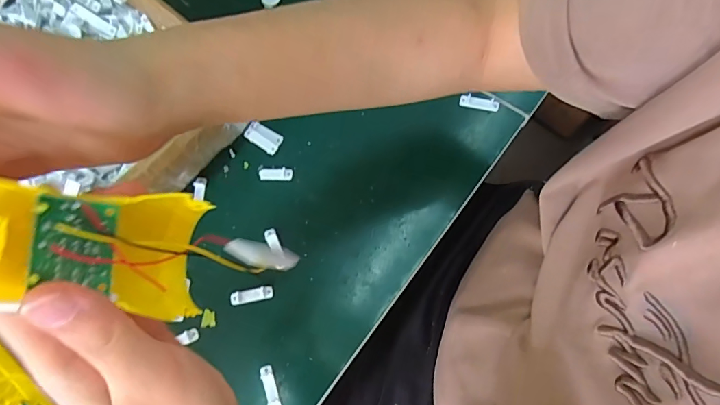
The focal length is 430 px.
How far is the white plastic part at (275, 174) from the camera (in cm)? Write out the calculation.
Edge pixels: (258, 174), (293, 174)
Real span ~ 3.3 cm
Span in pixels = 293 - 258 = 35 px
Distance = focal length * real span / span in pixels = 430 * 3.3 / 35 = 40.5 cm
